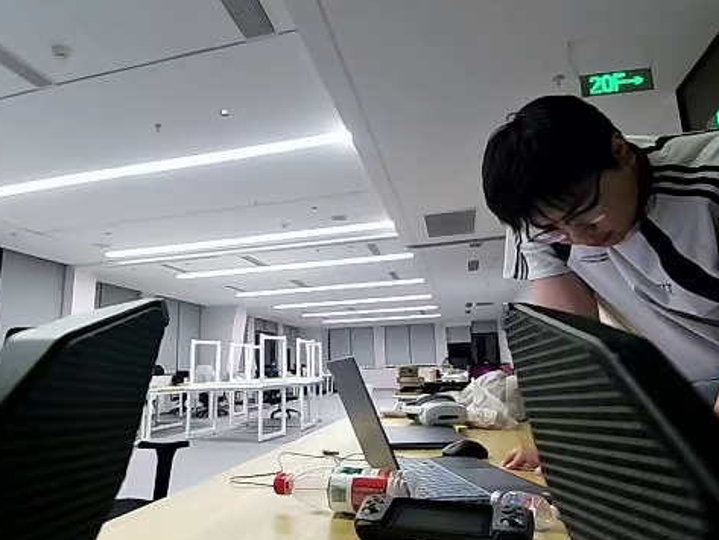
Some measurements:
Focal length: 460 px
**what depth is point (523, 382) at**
In camera coordinates, point (523, 382) has a depth of 8.9 cm.

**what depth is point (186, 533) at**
In camera coordinates, point (186, 533) has a depth of 57.2 cm.

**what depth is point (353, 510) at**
In camera coordinates, point (353, 510) has a depth of 61.8 cm.

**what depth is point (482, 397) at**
In camera coordinates, point (482, 397) has a depth of 163.6 cm.

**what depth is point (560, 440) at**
In camera coordinates, point (560, 440) has a depth of 7.7 cm.

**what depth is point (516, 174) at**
In camera coordinates, point (516, 174) has a depth of 76.7 cm.

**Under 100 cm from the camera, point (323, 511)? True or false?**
true

